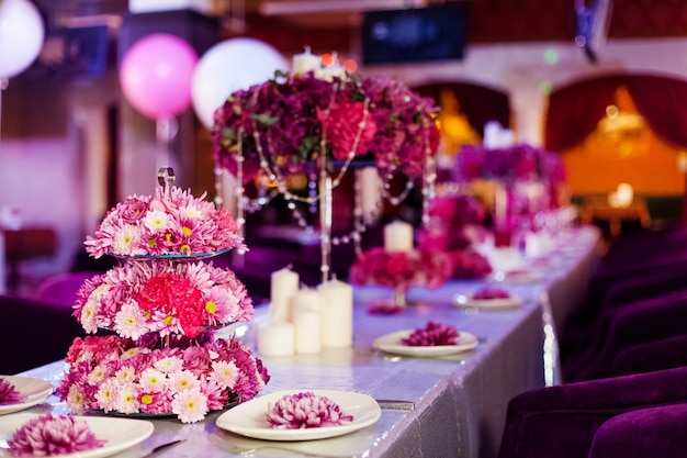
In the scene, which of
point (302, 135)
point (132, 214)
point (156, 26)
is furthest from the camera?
point (156, 26)

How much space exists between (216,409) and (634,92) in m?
11.2

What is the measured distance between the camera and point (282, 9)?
11.7 m

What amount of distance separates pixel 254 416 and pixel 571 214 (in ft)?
31.2

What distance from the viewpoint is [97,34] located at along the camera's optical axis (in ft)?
31.1

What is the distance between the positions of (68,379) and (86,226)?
11.3 meters

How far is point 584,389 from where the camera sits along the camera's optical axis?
2.18 m

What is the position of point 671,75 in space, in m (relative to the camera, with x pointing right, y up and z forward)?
(4.03, 1.89, 11.95)

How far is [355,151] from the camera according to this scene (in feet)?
9.32

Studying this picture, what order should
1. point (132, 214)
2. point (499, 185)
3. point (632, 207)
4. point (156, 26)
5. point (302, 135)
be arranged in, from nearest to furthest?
point (132, 214) → point (302, 135) → point (499, 185) → point (156, 26) → point (632, 207)

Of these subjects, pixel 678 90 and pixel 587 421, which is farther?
pixel 678 90

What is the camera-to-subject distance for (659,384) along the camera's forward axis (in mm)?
2066

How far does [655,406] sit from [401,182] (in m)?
11.3

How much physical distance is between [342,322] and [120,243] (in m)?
1.10

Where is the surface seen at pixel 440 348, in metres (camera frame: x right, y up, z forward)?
(0.26, -0.32, 2.57)

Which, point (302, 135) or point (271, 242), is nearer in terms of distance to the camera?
point (302, 135)

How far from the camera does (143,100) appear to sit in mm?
6691

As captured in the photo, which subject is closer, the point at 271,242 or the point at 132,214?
the point at 132,214

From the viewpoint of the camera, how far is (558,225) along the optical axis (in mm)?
9109

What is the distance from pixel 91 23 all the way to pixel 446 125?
8459mm

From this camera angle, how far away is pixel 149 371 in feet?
5.85

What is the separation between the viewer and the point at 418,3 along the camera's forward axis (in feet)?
40.3

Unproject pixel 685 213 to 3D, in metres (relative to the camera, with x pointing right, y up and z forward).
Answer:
(4.59, 0.21, 13.04)
